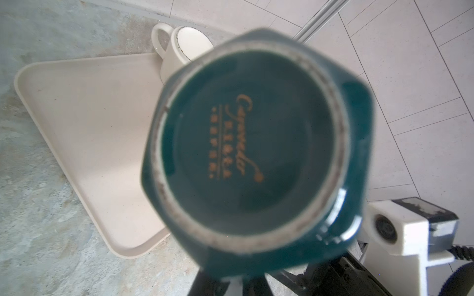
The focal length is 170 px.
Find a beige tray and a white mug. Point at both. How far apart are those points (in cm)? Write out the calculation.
Beige tray: pixel (89, 100), depth ≈ 24.0 cm
White mug: pixel (188, 44), depth ≈ 26.2 cm
Difference in the image plane ≈ 16.4 cm
Depth difference = 26.2 - 24.0 = 2.2 cm
Distance = √(difference in the image plane² + depth difference²) = √(16.4² + 2.2²) = 16.5 cm
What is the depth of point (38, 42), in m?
0.227
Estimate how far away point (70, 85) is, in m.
0.232
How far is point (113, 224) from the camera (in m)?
0.217
